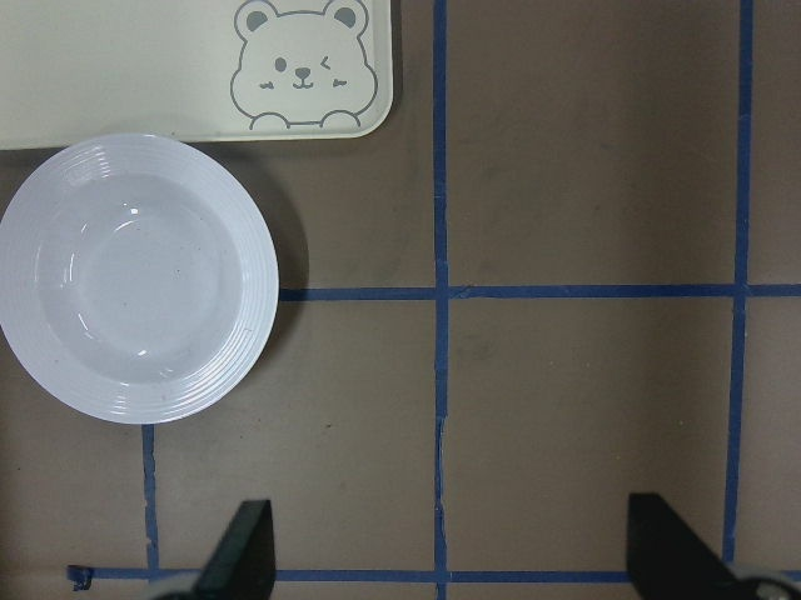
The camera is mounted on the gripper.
Q1. Need depth of the round plate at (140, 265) from the camera. In cm, please. Just the number.
A1. 47.2

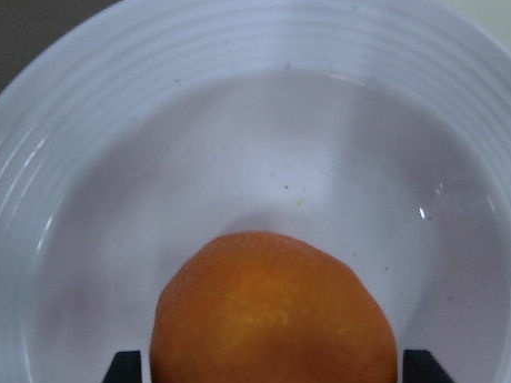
Q2. Need depth of the round plate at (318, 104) from the camera. In cm, please. Just the number.
A2. 16.8

